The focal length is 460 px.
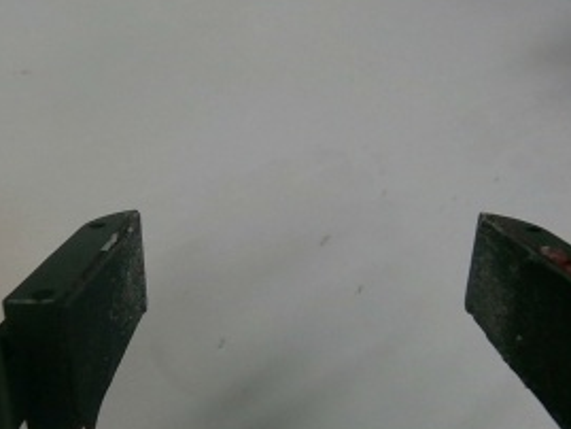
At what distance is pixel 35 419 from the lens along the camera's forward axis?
0.222 feet

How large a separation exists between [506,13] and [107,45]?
240mm

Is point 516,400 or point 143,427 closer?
point 143,427

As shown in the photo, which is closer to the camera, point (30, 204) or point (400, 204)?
point (30, 204)

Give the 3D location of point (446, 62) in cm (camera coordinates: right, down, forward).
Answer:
(8.6, -8.2, 25.2)

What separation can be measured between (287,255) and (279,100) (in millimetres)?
83

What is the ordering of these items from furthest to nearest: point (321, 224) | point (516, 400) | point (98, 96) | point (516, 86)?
point (516, 86) → point (98, 96) → point (321, 224) → point (516, 400)

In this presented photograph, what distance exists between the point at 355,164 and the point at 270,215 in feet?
0.15

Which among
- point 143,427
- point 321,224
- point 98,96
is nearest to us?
point 143,427

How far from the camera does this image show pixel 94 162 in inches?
6.97

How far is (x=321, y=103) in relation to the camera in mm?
217

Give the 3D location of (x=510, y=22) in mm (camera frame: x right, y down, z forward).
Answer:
(137, -118, 288)

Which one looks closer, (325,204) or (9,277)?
(9,277)

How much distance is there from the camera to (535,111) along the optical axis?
0.780 feet

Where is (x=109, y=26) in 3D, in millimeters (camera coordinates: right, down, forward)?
(-90, -95, 229)

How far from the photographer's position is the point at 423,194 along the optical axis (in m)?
0.19

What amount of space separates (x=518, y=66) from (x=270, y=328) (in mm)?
210

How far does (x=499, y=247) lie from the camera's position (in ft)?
0.30

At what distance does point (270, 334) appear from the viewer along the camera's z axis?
148 mm

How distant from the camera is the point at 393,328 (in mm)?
156

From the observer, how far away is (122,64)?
0.21 meters

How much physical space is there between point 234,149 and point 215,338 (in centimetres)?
8.1

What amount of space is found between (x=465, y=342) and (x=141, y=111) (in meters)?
0.16
